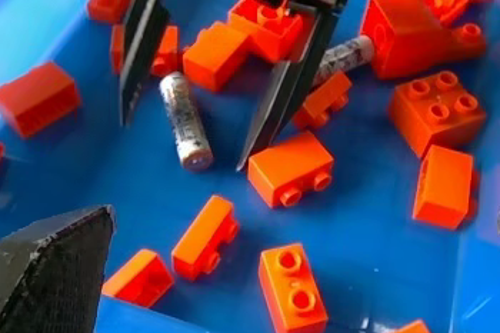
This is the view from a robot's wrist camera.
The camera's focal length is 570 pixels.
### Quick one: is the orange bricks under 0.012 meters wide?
no

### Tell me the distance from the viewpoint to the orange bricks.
0.218 meters.

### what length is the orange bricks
Roughly 0.032 meters.

